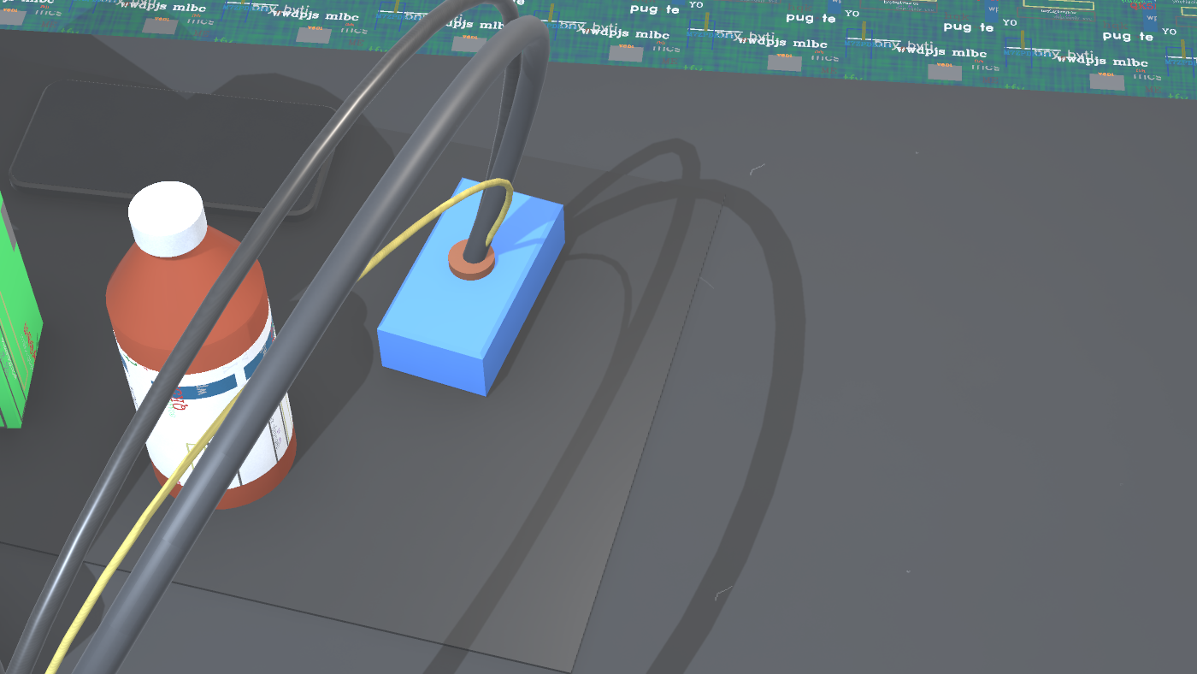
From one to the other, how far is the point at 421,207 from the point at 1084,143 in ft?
1.117

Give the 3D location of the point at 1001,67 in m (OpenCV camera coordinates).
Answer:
(0.438, -0.293, 2.495)

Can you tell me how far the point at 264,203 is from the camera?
45.07 inches

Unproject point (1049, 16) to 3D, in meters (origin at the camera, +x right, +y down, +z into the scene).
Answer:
(0.500, -0.355, 2.543)

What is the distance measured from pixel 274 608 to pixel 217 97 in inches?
12.27

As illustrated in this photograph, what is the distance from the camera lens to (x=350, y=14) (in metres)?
2.565

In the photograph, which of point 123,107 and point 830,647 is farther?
point 123,107

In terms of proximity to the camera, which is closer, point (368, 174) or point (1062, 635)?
point (1062, 635)

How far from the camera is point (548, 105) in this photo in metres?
1.198

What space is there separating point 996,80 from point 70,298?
1.548m

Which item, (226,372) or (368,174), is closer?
(226,372)

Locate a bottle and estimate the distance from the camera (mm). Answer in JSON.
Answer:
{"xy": [162, 314], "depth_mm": 944}

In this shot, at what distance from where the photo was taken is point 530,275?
1.091 m

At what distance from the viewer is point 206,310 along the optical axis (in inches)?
28.95

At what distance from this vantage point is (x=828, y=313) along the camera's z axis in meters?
1.107

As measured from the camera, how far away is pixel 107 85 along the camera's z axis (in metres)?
1.200

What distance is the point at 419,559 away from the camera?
3.346ft

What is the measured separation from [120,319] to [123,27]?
1671 millimetres
